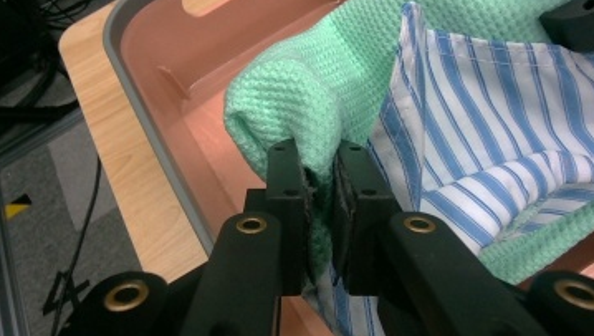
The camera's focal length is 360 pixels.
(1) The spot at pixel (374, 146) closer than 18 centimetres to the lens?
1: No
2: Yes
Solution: 2
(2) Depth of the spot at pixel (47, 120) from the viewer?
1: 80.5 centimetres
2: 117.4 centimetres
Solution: 2
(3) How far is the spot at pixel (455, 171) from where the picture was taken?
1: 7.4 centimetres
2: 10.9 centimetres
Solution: 2
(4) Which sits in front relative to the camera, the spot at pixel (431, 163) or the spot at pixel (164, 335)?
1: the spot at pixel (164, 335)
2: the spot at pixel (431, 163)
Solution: 1
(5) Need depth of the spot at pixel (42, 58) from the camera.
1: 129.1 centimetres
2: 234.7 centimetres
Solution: 1
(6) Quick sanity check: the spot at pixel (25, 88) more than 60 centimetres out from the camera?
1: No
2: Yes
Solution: 2
